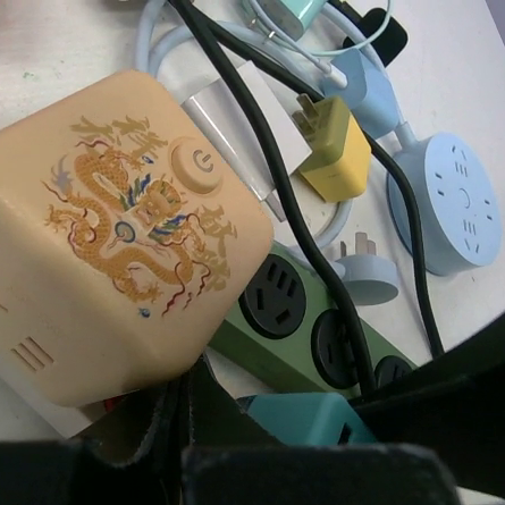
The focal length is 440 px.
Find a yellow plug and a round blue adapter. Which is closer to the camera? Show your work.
Yellow plug: at (335, 169), depth ≈ 23.4 cm
Round blue adapter: at (446, 175), depth ≈ 30.5 cm
Depths: 23.4 < 30.5
Closer to the camera: yellow plug
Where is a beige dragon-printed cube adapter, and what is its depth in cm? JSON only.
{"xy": [91, 243], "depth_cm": 8.5}
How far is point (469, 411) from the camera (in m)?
0.102
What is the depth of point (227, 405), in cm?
9.1
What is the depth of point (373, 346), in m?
0.215
